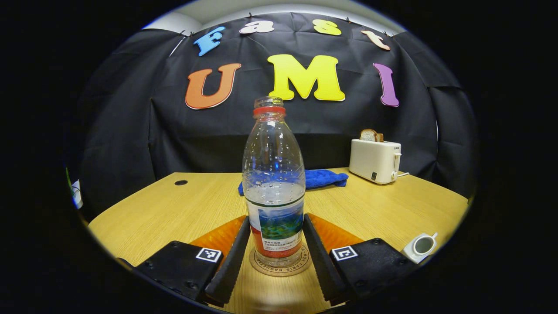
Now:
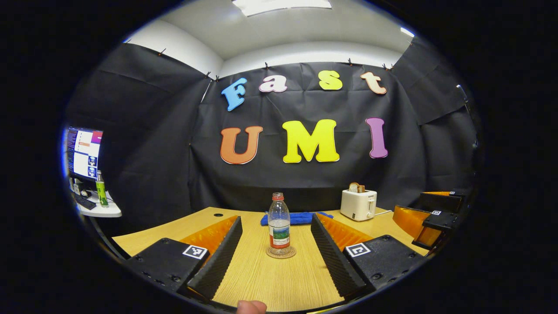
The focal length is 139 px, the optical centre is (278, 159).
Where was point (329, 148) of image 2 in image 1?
[332, 84]
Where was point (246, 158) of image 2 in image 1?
[217, 100]
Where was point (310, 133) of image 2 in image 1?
[305, 67]
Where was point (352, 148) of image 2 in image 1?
[359, 90]
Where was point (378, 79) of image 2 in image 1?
[380, 38]
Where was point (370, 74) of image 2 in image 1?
[371, 33]
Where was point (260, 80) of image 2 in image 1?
[241, 26]
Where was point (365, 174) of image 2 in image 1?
[374, 124]
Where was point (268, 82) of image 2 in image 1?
[251, 26]
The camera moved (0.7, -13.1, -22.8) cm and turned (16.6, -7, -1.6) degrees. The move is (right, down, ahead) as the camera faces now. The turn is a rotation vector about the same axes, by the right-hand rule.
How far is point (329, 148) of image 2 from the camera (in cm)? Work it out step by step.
Same point in image 1: (332, 84)
Lens distortion: too large to triangulate
Depth ≈ 78.0 cm
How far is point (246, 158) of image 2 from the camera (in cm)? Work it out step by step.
Same point in image 1: (217, 100)
Lens distortion: too large to triangulate
Depth ≈ 84.3 cm
